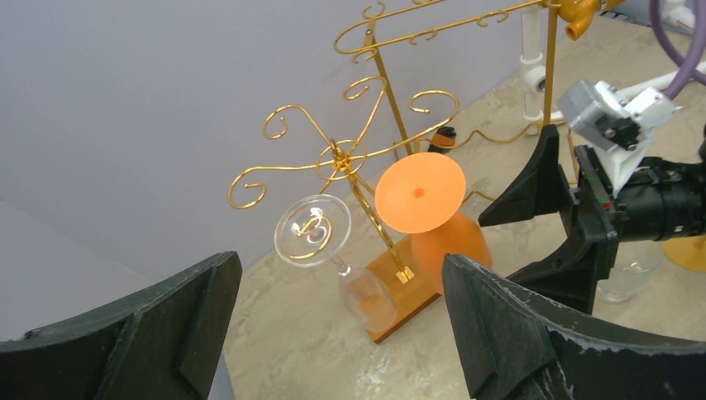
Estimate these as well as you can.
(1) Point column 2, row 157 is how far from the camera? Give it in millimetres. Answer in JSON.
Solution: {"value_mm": 461}
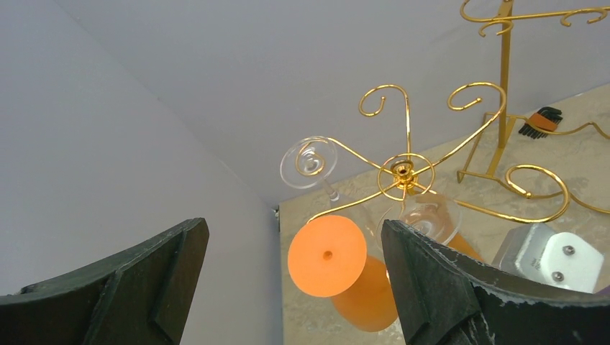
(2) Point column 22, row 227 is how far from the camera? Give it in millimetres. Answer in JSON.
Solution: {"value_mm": 303}
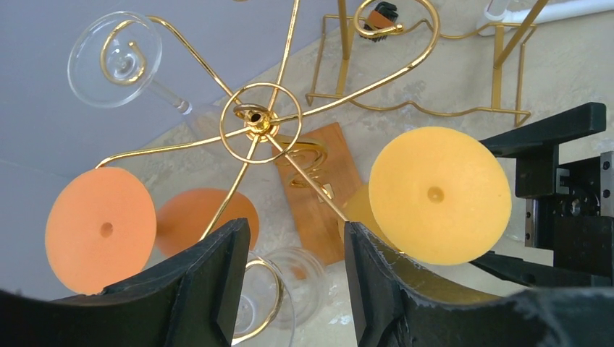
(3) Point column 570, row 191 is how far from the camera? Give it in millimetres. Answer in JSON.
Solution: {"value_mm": 248}
